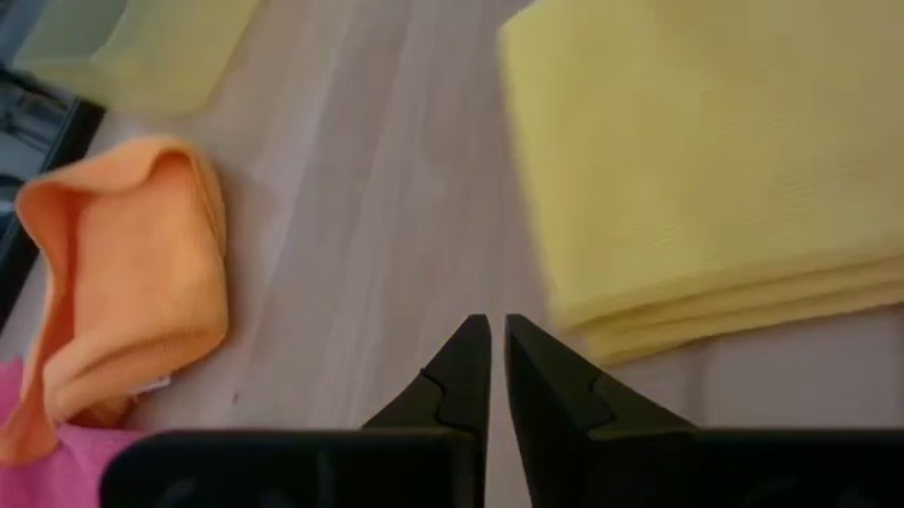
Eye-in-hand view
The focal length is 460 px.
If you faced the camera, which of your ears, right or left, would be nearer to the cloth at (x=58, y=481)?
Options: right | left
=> right
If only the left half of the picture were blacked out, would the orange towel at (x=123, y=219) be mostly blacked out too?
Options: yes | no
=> yes
